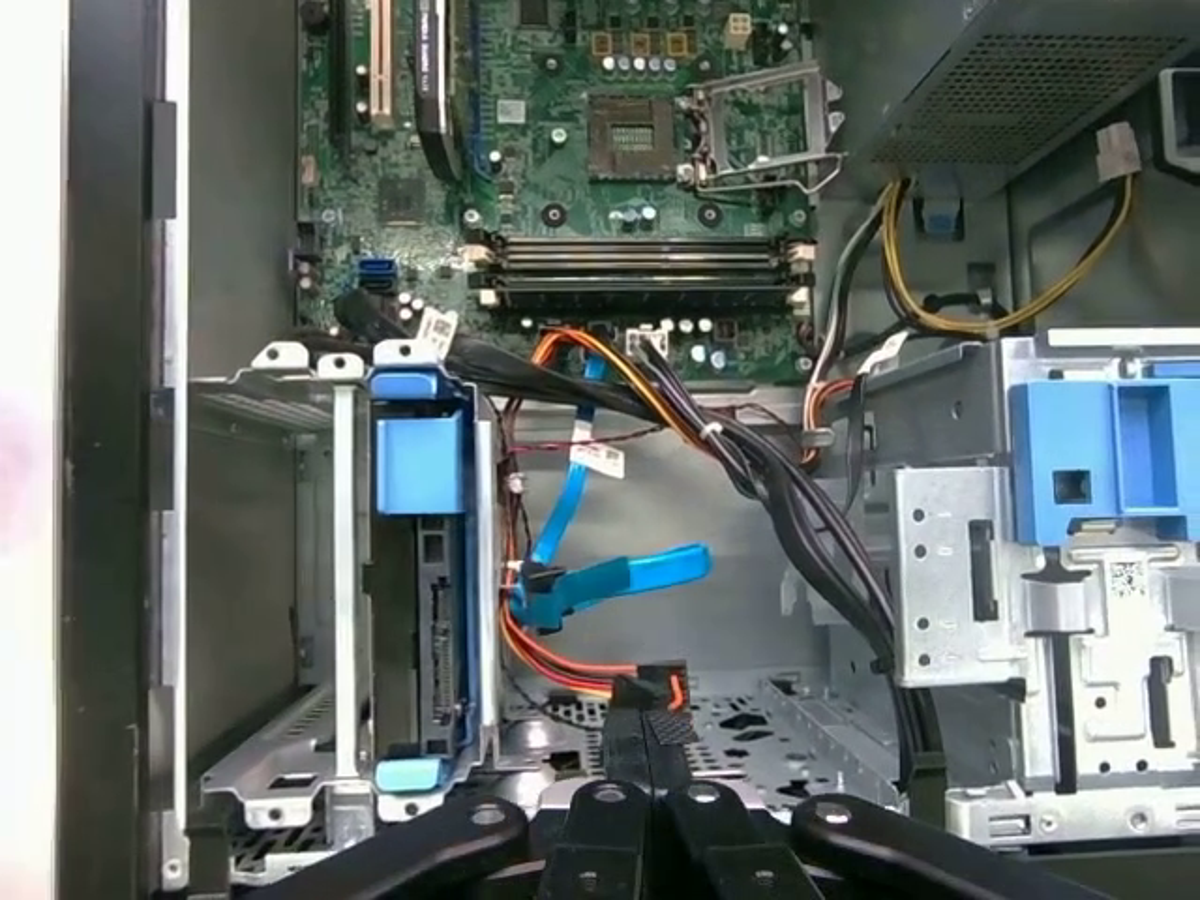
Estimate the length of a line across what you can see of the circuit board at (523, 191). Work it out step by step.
Real size ≈ 23.9 cm
Opposite edges: (299, 191), (801, 191)
Size in the image = 801 − 299 = 502 px
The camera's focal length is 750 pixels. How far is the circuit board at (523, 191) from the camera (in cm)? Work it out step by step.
Depth = focal length × real size / size in the image = 750 × 23.9 / 502 = 35.7 cm
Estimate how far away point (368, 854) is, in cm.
9.8
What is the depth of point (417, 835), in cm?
10.2
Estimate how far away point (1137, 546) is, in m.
0.21
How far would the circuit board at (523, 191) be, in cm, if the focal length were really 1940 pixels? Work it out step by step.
Depth = focal length × real size / size in the image = 1940 × 23.9 / 502 = 92.4 cm
